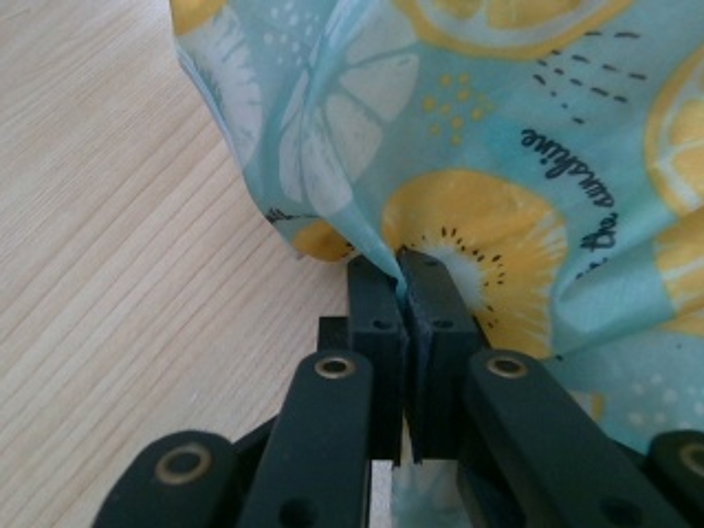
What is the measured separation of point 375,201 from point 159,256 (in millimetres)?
86

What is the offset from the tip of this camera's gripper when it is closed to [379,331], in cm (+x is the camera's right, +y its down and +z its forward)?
(-0.3, 0.3, -3.6)

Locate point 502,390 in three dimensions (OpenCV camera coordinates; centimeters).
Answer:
(2.0, 1.7, 6.5)

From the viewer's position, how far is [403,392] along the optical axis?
0.274ft

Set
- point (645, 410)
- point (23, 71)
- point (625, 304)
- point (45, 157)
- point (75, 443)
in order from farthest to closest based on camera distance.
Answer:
point (23, 71), point (45, 157), point (75, 443), point (625, 304), point (645, 410)

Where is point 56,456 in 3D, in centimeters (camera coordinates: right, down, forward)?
(-8.5, 5.5, 13.3)

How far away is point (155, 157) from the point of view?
0.17 metres

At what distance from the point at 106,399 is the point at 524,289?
4.68 inches

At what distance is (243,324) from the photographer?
0.14m

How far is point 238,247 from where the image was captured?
0.15 metres

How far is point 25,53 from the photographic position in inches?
9.03

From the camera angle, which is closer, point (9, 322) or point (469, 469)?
point (469, 469)

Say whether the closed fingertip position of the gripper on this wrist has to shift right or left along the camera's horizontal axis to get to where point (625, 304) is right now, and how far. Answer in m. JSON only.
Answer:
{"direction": "right", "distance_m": 0.057}

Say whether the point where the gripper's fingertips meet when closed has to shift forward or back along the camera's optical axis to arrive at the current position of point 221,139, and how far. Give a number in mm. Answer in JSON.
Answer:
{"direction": "forward", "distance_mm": 56}

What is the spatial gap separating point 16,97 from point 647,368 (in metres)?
0.27

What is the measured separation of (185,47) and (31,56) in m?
0.17

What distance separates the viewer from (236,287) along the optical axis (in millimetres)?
142

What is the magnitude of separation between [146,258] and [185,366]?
4.2 centimetres

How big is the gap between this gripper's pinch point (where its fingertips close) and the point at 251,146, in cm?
4.9

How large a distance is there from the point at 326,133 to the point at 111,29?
0.17 metres

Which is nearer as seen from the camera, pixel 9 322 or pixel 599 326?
pixel 599 326

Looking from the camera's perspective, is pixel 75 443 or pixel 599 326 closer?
pixel 599 326

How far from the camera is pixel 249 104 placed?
120 mm

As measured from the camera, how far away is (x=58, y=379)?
14.4cm

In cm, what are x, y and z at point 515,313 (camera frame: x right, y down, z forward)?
(3.4, 1.0, 9.9)

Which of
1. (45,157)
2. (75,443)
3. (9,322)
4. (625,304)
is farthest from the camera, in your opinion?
(45,157)

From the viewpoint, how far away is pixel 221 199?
158 millimetres
